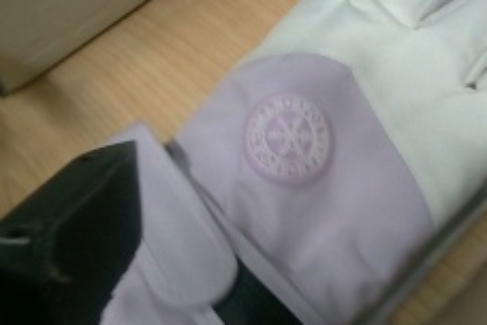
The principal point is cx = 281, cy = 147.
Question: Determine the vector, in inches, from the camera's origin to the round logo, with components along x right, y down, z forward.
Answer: [0.1, -0.2, 5.7]

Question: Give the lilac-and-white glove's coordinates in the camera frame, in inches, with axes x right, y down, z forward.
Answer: [1.2, -0.3, 5.9]

